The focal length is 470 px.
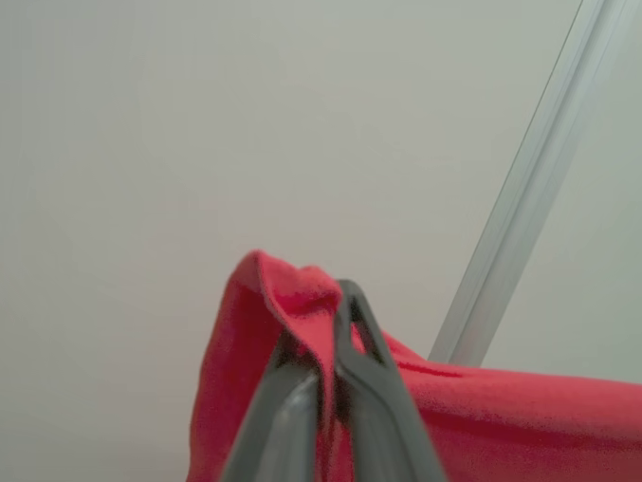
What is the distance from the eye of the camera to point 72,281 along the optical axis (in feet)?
1.013

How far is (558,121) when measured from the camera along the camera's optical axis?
0.453m

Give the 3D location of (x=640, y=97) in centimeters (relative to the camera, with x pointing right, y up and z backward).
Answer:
(34.8, 15.7, -48.8)

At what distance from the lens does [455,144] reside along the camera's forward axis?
1.351 ft

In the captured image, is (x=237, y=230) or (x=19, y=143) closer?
(x=19, y=143)

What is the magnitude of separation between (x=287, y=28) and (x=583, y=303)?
0.429 m

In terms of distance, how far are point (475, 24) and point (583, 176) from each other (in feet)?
0.665

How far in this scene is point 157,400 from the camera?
342 millimetres

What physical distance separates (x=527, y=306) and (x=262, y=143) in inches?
12.88

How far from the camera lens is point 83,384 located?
32.0 cm

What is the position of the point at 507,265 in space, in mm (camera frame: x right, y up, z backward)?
(188, -24, -459)

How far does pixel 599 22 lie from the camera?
17.40 inches

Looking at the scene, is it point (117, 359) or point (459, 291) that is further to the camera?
point (459, 291)

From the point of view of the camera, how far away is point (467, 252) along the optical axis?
0.436 m

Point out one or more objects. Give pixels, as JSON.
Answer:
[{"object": "garment", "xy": [587, 467]}]

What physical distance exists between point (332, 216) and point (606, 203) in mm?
331

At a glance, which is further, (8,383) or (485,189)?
(485,189)

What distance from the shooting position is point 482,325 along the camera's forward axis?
46.0 centimetres
